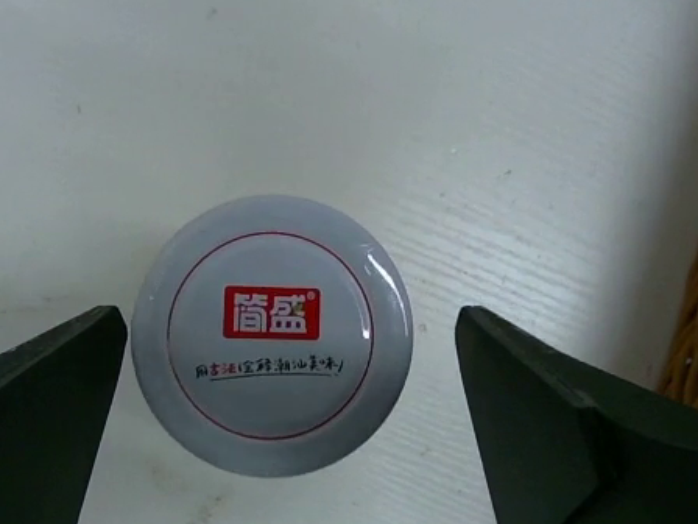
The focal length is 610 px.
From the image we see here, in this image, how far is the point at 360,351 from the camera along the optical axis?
133 mm

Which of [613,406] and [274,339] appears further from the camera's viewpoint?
[274,339]

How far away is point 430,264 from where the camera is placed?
234mm

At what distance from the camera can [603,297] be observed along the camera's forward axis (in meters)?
0.24

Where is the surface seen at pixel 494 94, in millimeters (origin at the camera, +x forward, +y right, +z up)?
(242, 57, 66)

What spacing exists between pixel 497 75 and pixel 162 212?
0.14 metres

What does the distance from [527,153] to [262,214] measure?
14.4 centimetres

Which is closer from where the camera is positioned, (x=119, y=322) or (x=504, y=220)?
(x=119, y=322)

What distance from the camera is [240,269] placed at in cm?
13.0

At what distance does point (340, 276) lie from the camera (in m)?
0.13

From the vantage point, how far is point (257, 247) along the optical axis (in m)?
0.13

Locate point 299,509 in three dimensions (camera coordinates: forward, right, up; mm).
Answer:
(221, -18, -90)

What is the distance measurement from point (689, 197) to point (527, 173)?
0.07 metres

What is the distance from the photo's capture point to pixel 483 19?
0.798 ft

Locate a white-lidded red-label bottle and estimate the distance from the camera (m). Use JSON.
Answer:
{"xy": [271, 334], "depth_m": 0.129}

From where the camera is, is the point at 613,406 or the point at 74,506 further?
the point at 74,506

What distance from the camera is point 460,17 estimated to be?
242 millimetres

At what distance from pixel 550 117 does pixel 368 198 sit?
0.08 m
